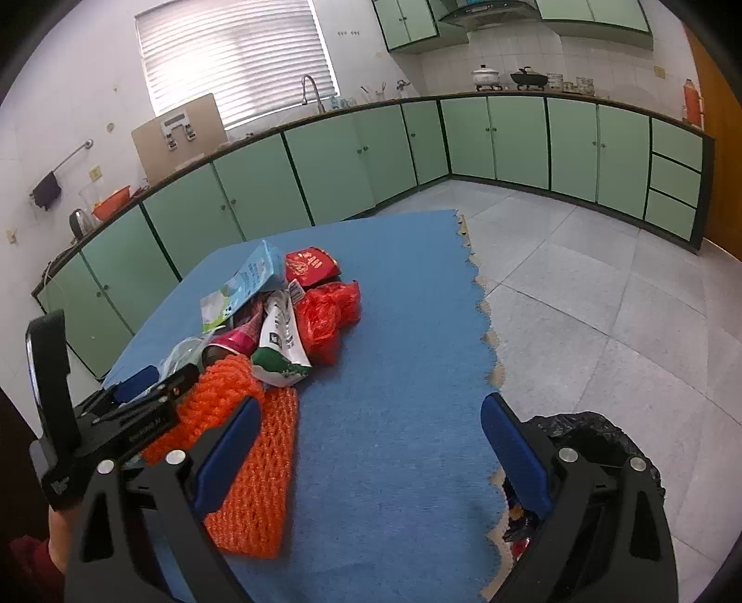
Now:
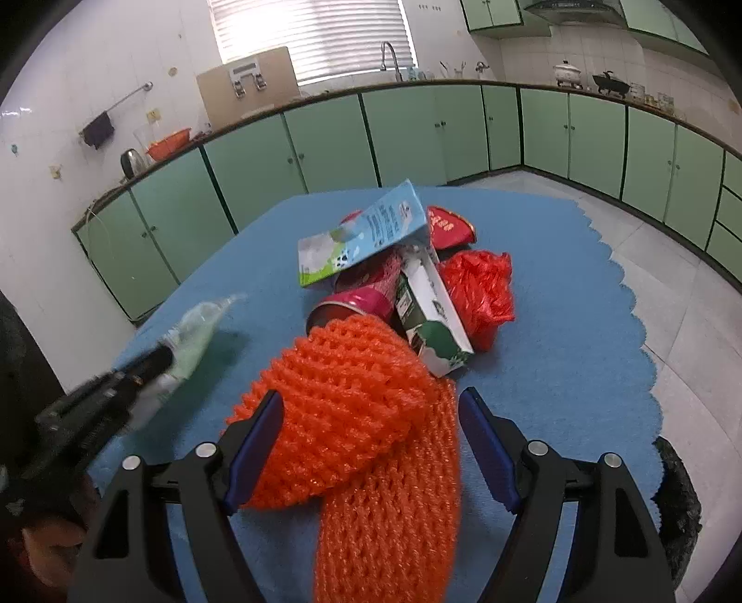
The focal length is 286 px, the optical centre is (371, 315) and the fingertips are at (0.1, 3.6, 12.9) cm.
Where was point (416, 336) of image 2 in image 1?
[252, 361]
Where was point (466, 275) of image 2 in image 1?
[308, 307]
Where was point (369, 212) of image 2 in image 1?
[243, 269]
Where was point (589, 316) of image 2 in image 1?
[431, 319]
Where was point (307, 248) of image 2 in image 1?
[206, 305]
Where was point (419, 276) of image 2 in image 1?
[270, 315]
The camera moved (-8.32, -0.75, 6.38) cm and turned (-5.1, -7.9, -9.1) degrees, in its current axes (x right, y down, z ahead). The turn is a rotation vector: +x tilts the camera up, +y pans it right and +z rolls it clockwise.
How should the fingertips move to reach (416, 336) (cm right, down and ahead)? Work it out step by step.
Same point in image 1: (252, 361)
Lens distortion: too large to triangulate
Estimated depth ≈ 13.9 cm
Right of the camera = (x − centre x) × depth / focal length = (416 − 371) × 13.9 / 286 = 2.2 cm
Down from the camera = (y − centre y) × depth / focal length = (336 − 315) × 13.9 / 286 = 1.0 cm
Offset = (right, down, depth) − fingertips = (2.2, 1.0, 13.9) − (0.1, 3.6, 12.9) = (2.1, -2.6, 1.0) cm
Between the fingers? no
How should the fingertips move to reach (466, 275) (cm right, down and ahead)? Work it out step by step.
Same point in image 1: (308, 307)
Lens distortion: small
With the camera's turn undone = (308, 307) rotated by (5.1, 7.9, 9.1) degrees = (352, 275)
Parallax in x = 352 − 466 = -114 px
Pixels from centre = 352 − 371 = -19 px
Depth = (focal length × move right − pixels from centre × move ahead) / parallax = (286 × (-8.32) − (-19) × 6.38) / (-114) = (-2379.52 − (-121.22)) / (-114) = -2258.3 / (-114) = 19.8 cm
Right of the camera ≈ 6.9 cm
Down from the camera ≈ -2.9 cm
Offset = (right, down, depth) − fingertips = (6.9, -2.9, 19.8) − (0.1, 3.6, 12.9) = (6.8, -6.5, 6.9) cm
Between the fingers? no
